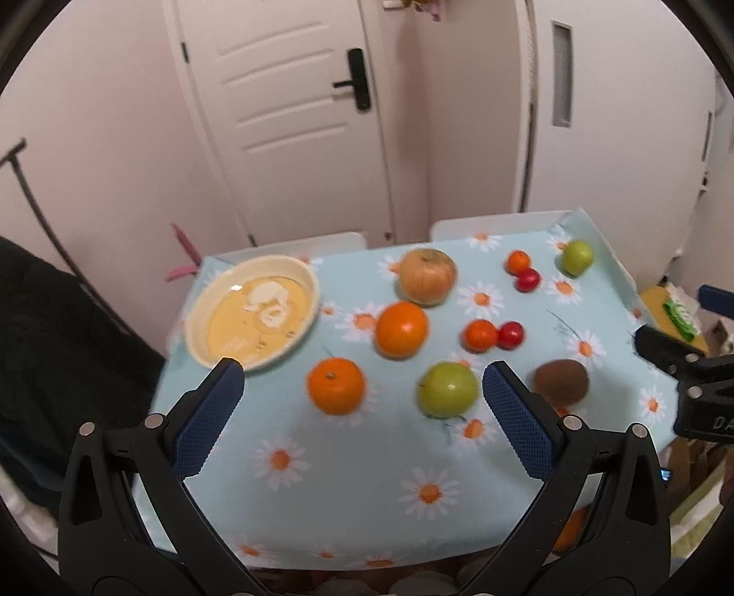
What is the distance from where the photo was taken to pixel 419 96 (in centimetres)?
96.9

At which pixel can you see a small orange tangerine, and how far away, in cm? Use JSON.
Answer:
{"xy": [480, 335], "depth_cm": 27.3}

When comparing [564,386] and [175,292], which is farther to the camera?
[175,292]

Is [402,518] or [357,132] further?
[357,132]

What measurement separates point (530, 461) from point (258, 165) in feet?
4.418

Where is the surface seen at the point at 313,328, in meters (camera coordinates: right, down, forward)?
(-0.065, 0.061, 0.350)

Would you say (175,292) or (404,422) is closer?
(404,422)

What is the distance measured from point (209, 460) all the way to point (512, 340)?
357 millimetres

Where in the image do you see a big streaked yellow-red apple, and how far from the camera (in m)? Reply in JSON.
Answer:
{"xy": [428, 276], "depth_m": 0.309}

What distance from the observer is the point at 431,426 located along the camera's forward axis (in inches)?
9.41

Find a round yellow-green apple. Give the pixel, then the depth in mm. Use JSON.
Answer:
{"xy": [447, 390], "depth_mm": 219}

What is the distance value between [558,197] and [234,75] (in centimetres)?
122.2

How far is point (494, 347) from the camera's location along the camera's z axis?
289mm

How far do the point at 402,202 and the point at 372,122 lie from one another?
42.3cm

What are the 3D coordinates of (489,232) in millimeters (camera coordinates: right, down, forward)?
(198, -77, 419)

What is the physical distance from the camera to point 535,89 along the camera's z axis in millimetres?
317

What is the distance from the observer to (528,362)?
26.5 cm

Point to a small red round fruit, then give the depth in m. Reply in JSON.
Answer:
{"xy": [510, 335], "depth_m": 0.271}

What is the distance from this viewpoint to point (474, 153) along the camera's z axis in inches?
23.96

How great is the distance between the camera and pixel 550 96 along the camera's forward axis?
0.319 meters

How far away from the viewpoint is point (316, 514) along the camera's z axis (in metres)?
0.188
